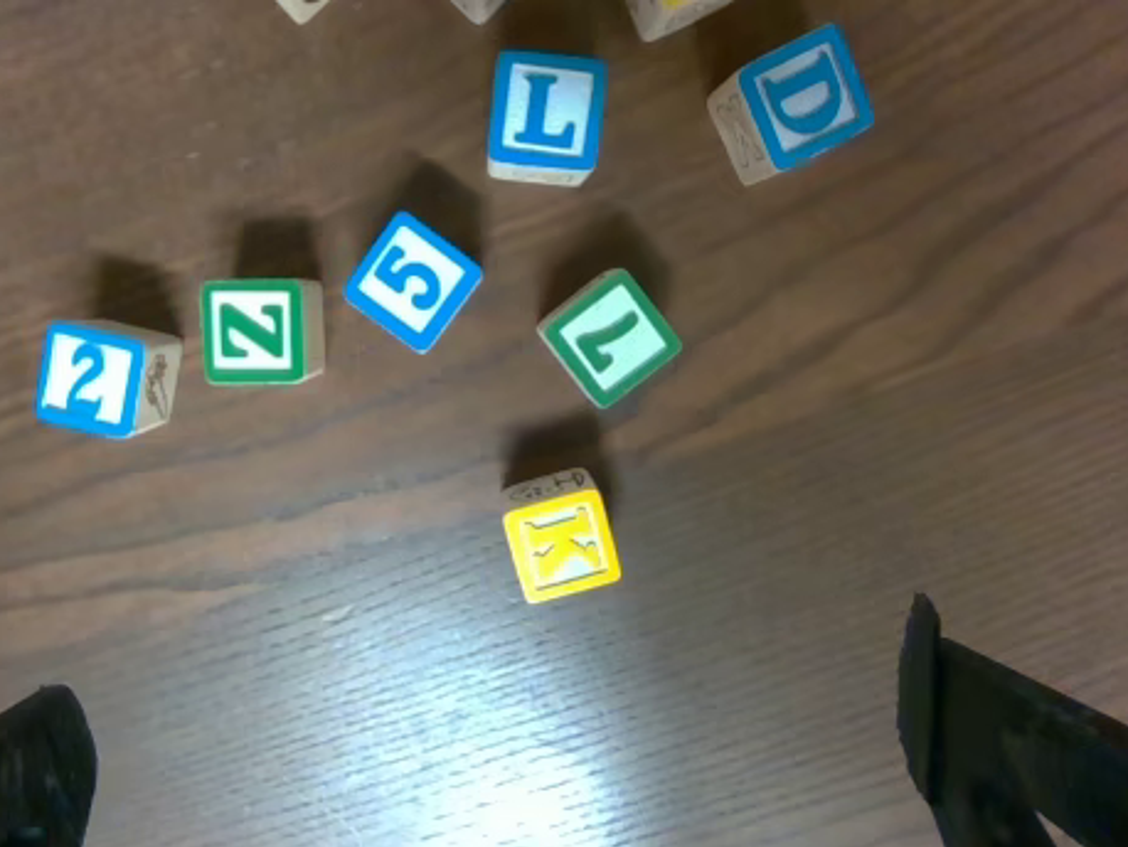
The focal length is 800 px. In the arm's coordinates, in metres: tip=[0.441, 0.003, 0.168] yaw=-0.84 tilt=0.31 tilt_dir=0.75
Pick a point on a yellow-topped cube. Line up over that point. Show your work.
Yellow-topped cube: pixel (555, 520)
Spot straight below the gripper: (478, 480)
Offset right in the picture ≈ 0.024 m
Offset up in the picture ≈ -0.006 m
Picture right, in the arm's axes = (cos(yaw), sin(yaw)) = (cos(-0.84), sin(-0.84)) = (0.667, -0.745)
Picture up, in the arm's axes = (-sin(yaw), cos(yaw)) = (0.745, 0.667)
Move = offset right · picture right + offset up · picture up = 0.024 · (0.667, -0.745) + (-0.006) · (0.745, 0.667) = (0.012, -0.022) m
Goal = tip + move = (0.441, 0.003) + (0.012, -0.022) = (0.453, -0.019) m
Distance to move = √(0.012² + (-0.022)²) = 0.025 m
Lined up before the move (within 0.02 m)? 0.025 ≥ 0.02, so no
